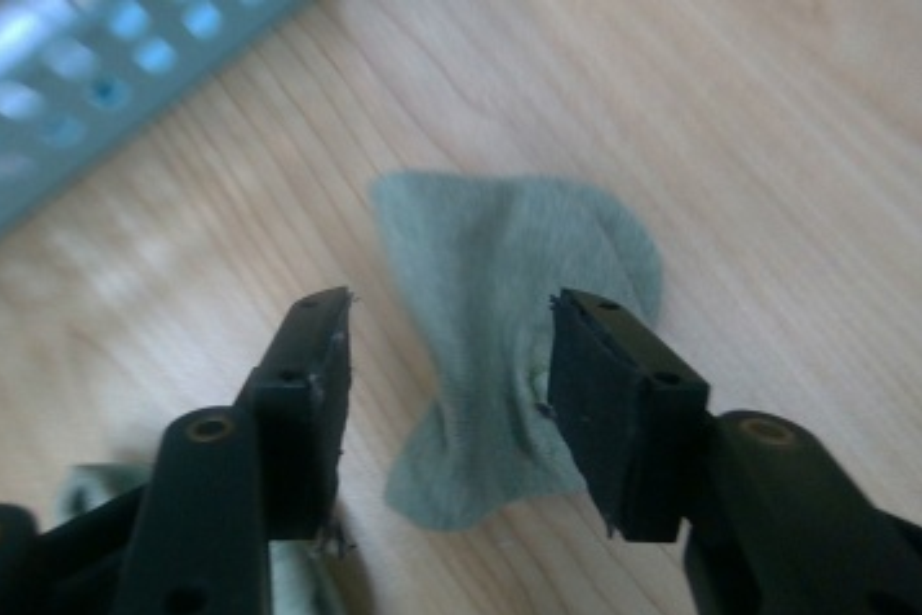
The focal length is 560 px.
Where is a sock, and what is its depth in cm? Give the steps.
Pixel: (497, 246)
Edges: (515, 179), (529, 494)
Size in pixels = √((529 − 515)² + (494 − 179)²) = 315 px
Physical size ≈ 8.1 cm
Depth = focal length × physical size ÷ size in pixels = 560 × 8.1 ÷ 315 = 14.4 cm
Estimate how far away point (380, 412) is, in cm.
15.0
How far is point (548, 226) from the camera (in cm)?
14.0
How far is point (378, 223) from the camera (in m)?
0.155
